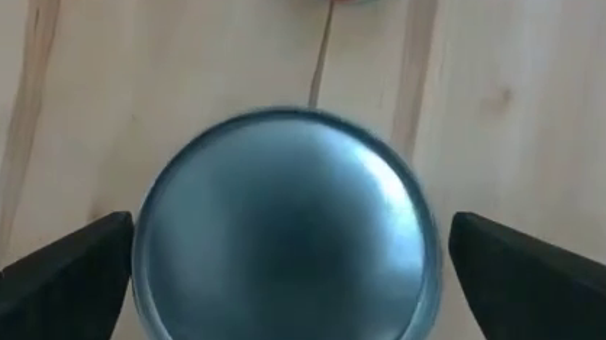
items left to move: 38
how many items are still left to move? there are 38 items left to move.
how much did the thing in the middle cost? i can't tell what it cost from a photo.
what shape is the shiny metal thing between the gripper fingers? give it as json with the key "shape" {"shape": "round"}
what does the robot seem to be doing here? it looks like the gripper is lining up to grab or let go of something on the wooden surface.
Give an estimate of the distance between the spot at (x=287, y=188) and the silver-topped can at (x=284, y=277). around 2.0 centimetres
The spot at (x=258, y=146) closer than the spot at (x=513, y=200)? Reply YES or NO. YES
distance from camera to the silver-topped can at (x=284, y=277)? around 10.5 centimetres
